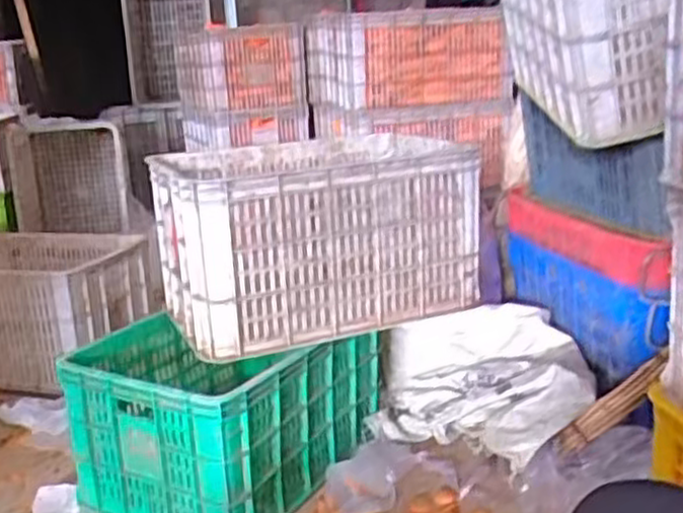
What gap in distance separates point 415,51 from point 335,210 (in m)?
1.013

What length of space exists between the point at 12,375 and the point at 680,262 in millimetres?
1398

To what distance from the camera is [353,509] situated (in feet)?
3.892

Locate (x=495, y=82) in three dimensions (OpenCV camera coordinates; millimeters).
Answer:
(433, -491, 2148)

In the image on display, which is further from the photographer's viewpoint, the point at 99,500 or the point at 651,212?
the point at 651,212

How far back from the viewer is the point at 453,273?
4.188 feet

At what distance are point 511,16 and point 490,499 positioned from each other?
0.854 metres

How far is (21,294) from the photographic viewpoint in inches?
64.90

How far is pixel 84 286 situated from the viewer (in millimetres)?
1628

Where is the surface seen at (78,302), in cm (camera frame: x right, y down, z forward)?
(-56.9, 9.9, 163.8)

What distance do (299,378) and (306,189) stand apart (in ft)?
0.959

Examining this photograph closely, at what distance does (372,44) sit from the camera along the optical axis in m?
2.045

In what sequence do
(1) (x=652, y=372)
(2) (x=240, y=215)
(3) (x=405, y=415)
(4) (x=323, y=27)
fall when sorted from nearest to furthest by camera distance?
1. (2) (x=240, y=215)
2. (1) (x=652, y=372)
3. (3) (x=405, y=415)
4. (4) (x=323, y=27)

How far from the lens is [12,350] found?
1.680 meters

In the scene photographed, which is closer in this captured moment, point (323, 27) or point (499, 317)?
point (499, 317)

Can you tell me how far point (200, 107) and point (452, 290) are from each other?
1.456 m

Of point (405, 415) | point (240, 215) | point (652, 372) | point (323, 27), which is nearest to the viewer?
point (240, 215)

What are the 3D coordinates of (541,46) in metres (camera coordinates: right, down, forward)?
(0.338, -0.355, 1.286)

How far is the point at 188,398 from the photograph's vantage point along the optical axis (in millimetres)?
1039

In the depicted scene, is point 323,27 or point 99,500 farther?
point 323,27

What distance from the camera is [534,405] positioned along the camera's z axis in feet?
4.136

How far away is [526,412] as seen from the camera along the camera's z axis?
1254 mm

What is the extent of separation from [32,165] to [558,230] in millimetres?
1833
